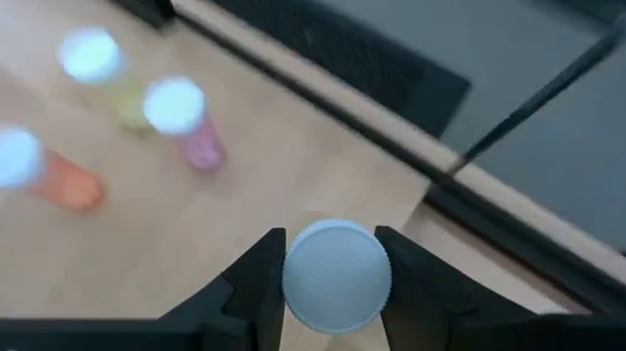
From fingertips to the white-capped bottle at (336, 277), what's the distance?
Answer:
It measures 2.2 cm.
